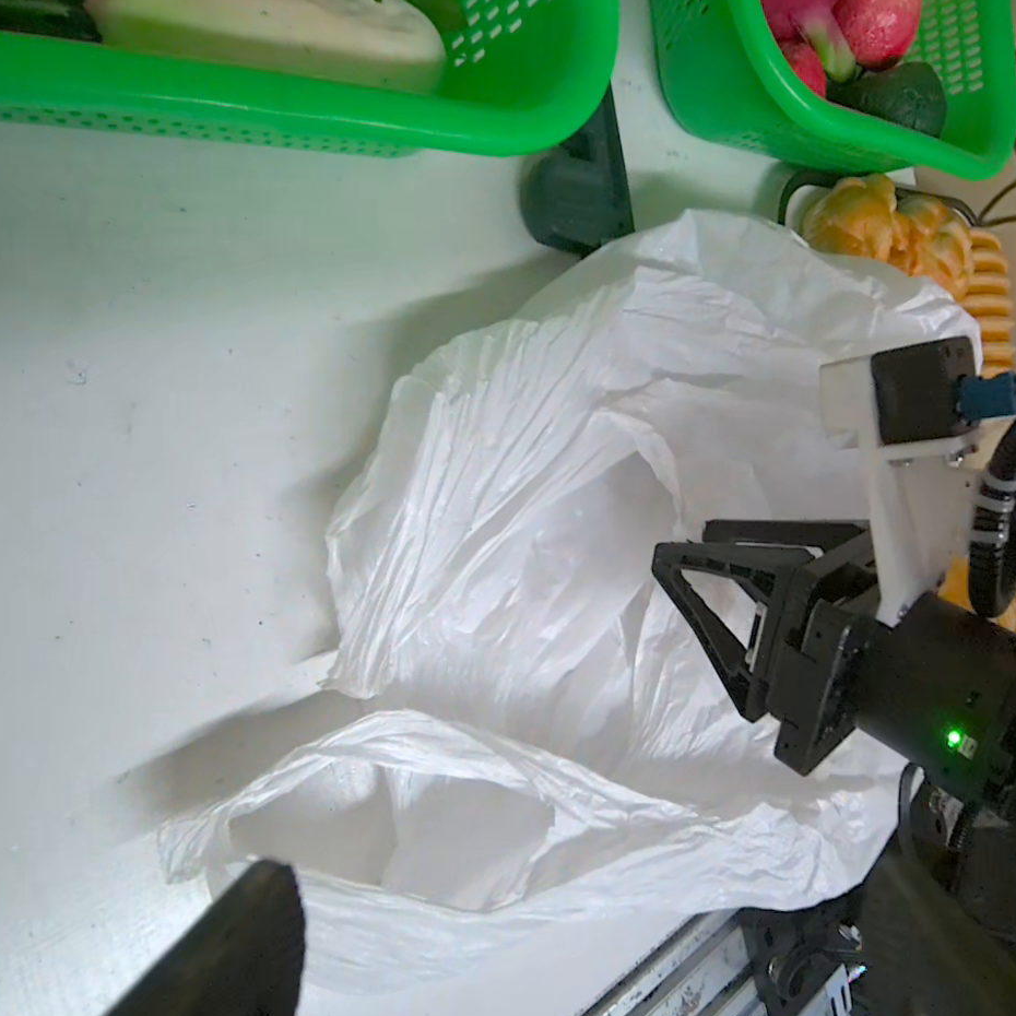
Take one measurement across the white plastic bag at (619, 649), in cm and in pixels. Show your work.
Physical size ≈ 35.8 cm
Edges: (442, 979), (832, 257)
Apparent size = √((832 - 442)² + (979 - 257)²) = 821 px
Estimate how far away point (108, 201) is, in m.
0.263
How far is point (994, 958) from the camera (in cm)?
7.5
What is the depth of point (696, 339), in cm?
36.8
